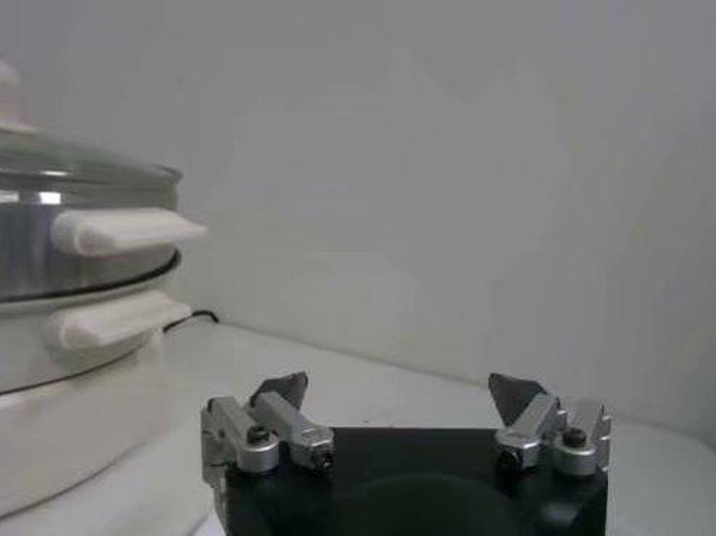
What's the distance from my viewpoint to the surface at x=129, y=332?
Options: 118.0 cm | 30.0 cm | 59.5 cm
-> 30.0 cm
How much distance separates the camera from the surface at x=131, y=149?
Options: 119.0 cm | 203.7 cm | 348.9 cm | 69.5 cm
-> 69.5 cm
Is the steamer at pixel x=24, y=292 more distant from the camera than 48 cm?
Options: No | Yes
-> No
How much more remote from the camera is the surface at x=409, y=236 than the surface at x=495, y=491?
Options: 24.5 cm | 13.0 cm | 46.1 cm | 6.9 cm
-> 46.1 cm
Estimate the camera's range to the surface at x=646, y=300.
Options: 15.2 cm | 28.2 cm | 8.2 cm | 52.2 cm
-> 52.2 cm
